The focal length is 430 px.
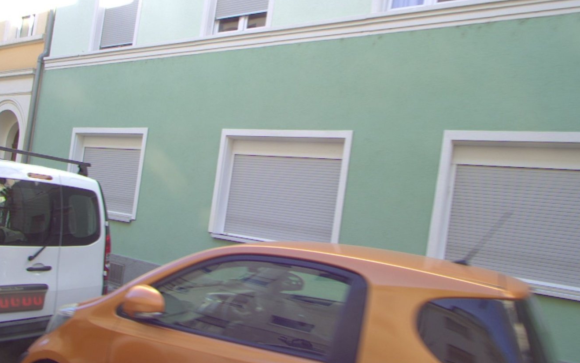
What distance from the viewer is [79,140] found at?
888cm

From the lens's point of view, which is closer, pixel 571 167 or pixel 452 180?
pixel 571 167

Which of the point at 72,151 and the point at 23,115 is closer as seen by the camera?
the point at 72,151

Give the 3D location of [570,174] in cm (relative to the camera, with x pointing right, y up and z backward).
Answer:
(304, 6, -497)

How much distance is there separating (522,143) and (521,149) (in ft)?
0.53

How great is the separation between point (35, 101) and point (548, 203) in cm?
987

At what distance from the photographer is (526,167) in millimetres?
5157

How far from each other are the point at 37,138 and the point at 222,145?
17.0ft

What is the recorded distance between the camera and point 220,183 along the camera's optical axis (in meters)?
6.91

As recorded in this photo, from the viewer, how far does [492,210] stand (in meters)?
5.26

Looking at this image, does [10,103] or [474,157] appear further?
[10,103]

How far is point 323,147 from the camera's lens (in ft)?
20.9

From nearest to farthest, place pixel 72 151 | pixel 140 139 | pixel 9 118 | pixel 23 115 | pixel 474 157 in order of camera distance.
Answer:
pixel 474 157
pixel 140 139
pixel 72 151
pixel 23 115
pixel 9 118

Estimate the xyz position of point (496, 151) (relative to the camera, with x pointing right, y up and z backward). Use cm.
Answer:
(240, 32, -533)

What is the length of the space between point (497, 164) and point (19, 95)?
9.96 metres

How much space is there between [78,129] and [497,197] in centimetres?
769

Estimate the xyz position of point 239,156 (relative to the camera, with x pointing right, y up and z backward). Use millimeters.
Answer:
(-824, 379, -7042)

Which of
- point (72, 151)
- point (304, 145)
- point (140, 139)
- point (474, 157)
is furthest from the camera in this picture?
point (72, 151)

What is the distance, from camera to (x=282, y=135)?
645 cm

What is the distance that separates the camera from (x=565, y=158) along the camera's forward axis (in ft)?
16.4

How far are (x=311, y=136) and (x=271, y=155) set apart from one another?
0.79 m

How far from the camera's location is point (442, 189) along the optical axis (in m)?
5.35

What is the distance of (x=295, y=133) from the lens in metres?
6.38
